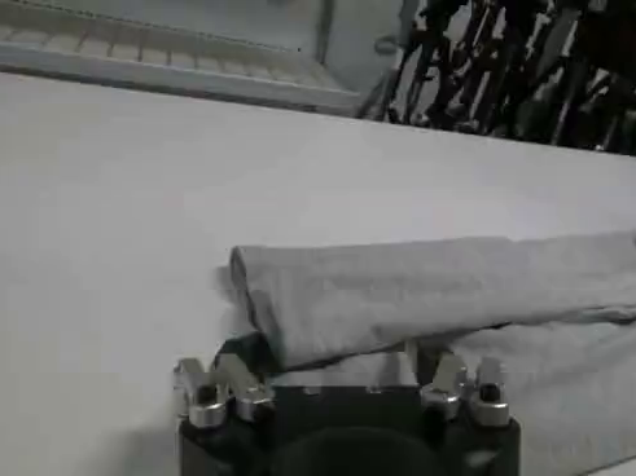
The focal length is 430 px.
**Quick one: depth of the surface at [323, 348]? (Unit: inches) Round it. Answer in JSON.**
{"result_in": 9}

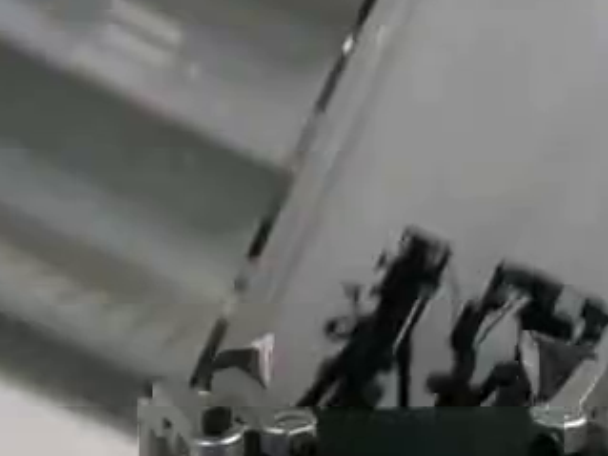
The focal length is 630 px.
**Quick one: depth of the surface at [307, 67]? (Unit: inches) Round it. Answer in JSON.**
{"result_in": 52}

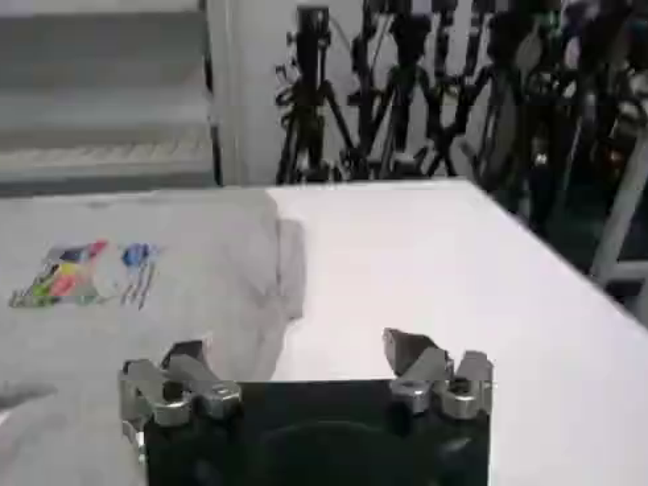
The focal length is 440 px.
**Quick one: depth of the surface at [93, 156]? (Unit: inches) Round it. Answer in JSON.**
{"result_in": 43}

